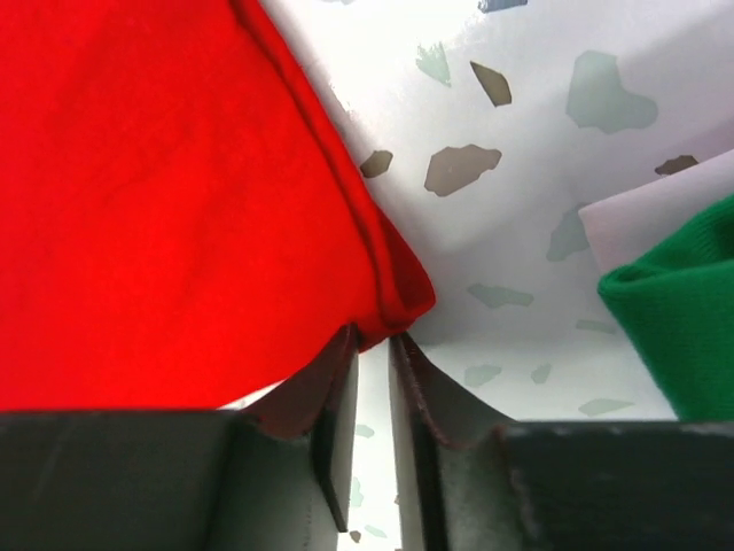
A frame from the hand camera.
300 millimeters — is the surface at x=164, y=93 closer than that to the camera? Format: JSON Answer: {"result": true}
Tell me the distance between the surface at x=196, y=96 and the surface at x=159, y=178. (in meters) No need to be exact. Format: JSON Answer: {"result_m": 0.03}
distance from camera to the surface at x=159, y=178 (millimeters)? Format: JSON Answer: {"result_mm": 143}
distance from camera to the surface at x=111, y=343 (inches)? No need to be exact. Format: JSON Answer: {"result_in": 8}
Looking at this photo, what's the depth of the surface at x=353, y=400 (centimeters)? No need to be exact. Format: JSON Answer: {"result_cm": 12}
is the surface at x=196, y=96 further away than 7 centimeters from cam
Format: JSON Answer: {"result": true}
